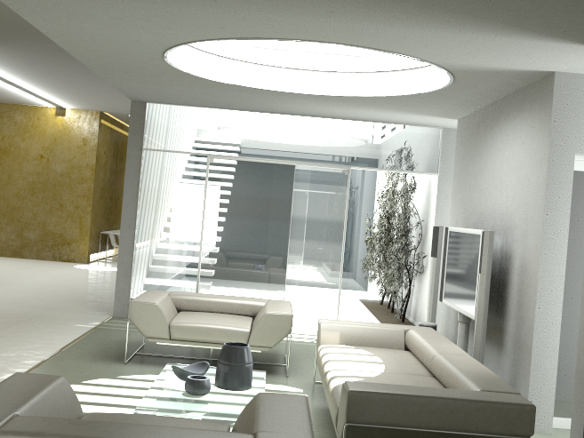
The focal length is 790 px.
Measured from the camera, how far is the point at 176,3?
15.7 ft

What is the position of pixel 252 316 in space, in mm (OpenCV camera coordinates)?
(-390, 973, 7864)

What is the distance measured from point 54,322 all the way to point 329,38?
5.26 m

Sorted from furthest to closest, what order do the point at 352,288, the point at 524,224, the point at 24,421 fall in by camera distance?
the point at 352,288 > the point at 524,224 > the point at 24,421

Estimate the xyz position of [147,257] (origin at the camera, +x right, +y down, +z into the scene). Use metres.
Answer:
(-1.80, 0.47, 9.81)

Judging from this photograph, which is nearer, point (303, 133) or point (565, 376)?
point (565, 376)

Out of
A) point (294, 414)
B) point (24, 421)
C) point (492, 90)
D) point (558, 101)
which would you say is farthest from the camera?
point (492, 90)

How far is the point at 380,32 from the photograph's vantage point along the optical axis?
512 cm

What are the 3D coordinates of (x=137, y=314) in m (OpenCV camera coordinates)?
(-1.38, 0.85, 7.06)

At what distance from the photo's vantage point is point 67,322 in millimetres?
9041

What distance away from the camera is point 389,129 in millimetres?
9853

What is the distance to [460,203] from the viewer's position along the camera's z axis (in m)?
8.59

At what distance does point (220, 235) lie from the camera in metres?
9.79

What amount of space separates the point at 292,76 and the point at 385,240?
13.2ft

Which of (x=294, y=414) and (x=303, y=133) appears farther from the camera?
(x=303, y=133)

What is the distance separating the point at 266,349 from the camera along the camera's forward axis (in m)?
7.09

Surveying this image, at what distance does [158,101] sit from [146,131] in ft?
1.33

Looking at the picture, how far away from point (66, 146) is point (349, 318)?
27.4 ft

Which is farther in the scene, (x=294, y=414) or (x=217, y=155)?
(x=217, y=155)

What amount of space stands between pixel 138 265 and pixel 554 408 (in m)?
5.48

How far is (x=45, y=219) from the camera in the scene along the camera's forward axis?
1688cm

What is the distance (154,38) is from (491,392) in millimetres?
3502

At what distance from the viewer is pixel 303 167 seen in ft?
32.1
